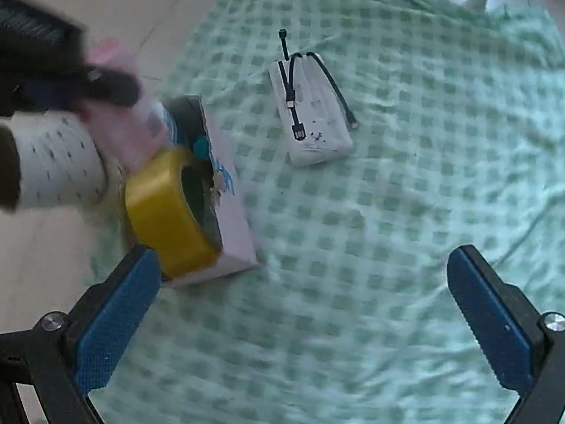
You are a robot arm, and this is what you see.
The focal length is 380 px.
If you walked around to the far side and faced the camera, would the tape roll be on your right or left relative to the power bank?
Right
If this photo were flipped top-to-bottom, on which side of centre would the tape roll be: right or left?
Left
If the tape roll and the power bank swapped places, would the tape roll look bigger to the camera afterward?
No
